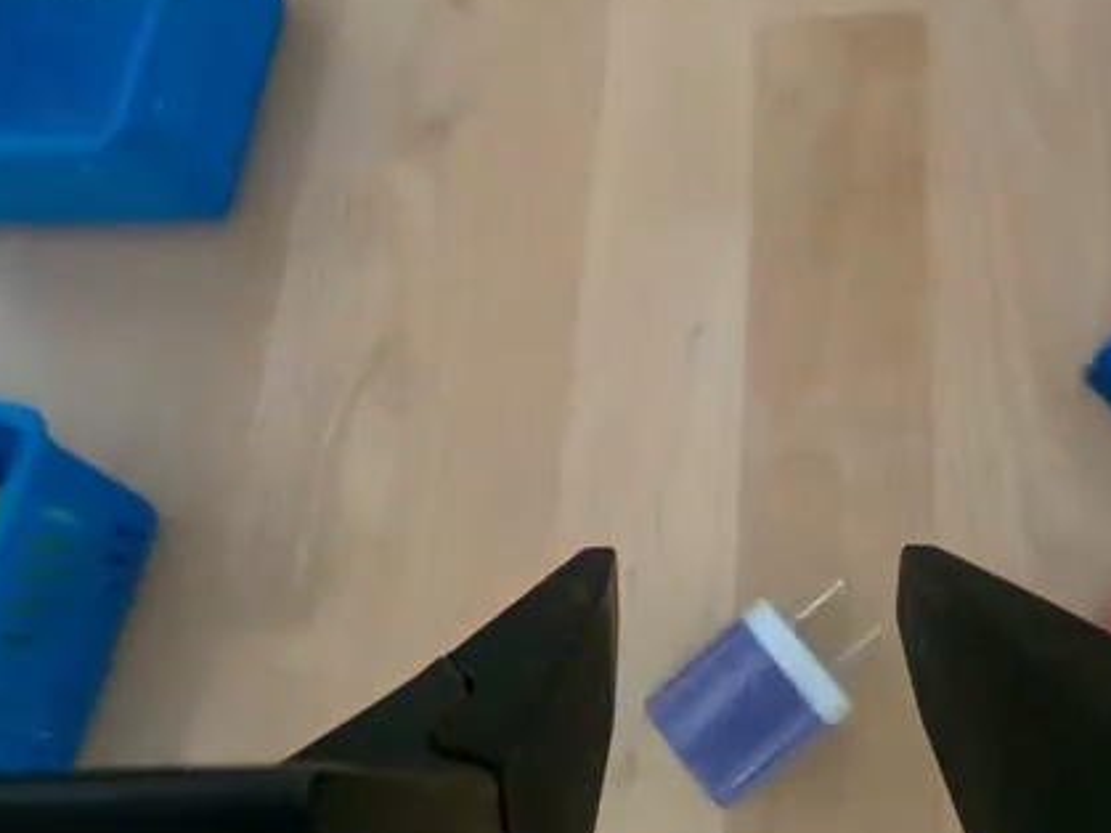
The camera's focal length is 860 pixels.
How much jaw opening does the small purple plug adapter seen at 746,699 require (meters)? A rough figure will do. ~0.03 m
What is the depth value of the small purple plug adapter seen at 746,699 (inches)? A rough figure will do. ~7 in
